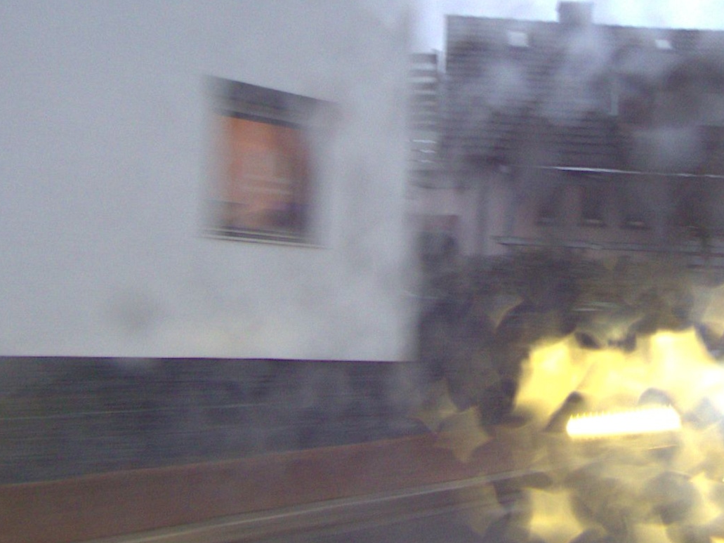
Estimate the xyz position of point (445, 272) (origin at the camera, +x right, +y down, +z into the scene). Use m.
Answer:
(1.69, 0.02, 13.82)

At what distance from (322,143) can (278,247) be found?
101cm

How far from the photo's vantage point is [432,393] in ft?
22.6

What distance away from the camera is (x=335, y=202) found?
6446 mm

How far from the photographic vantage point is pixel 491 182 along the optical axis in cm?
1641

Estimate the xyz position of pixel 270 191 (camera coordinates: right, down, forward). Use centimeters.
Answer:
(-86, -74, 689)

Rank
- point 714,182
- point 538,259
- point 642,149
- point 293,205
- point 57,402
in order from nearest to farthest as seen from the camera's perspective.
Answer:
point 57,402 < point 293,205 < point 538,259 < point 714,182 < point 642,149

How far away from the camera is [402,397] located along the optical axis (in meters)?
6.69

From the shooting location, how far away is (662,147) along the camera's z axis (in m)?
15.6

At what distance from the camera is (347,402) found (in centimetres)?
645

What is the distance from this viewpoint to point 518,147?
15.9 m

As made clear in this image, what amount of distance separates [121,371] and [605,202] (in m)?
13.2

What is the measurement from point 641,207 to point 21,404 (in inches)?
567

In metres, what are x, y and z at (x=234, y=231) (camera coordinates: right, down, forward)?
(-1.10, -0.33, 6.29)

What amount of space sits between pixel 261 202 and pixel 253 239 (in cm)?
81

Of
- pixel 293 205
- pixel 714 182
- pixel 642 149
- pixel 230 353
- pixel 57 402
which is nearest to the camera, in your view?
pixel 57 402

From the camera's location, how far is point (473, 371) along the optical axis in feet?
23.3

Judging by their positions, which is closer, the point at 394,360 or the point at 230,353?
the point at 230,353

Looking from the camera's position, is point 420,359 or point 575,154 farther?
point 575,154

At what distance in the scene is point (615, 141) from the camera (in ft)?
52.5

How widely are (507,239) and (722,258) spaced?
5000mm

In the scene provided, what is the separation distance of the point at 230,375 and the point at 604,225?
1236 cm

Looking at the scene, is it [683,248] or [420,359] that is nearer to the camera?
[420,359]
